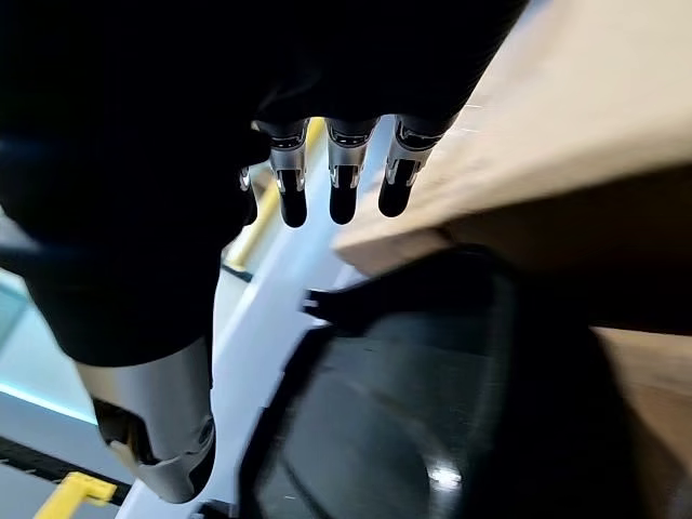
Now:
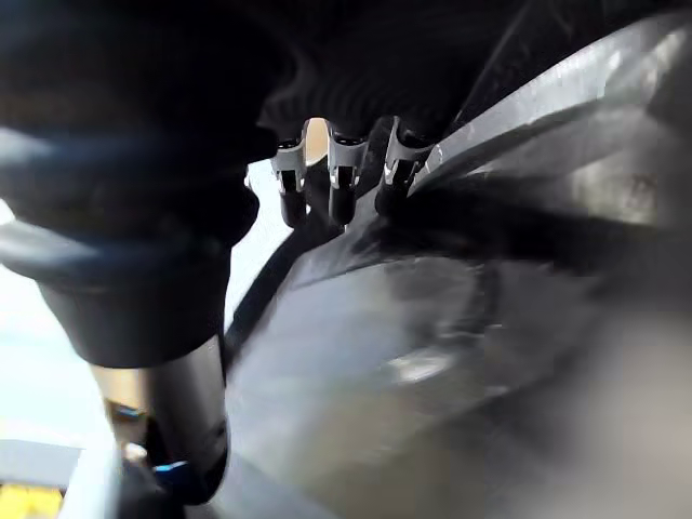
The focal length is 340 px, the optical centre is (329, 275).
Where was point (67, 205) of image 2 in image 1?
on the gripper
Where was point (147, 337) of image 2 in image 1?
on the gripper
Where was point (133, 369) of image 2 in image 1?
on the gripper
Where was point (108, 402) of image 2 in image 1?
on the gripper
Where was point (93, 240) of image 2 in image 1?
on the gripper
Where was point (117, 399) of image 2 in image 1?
on the gripper
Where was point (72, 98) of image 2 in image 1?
on the gripper
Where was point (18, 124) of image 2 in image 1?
on the gripper
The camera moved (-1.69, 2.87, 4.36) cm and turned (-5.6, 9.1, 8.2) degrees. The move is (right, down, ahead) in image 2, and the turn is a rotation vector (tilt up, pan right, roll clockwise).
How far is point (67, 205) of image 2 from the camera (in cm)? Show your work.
In image 1: it moves with the camera, so can't triangulate
Depth by eye: about 5.1 cm
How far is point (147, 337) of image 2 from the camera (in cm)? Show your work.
In image 1: it moves with the camera, so can't triangulate
Depth by eye: about 6.6 cm
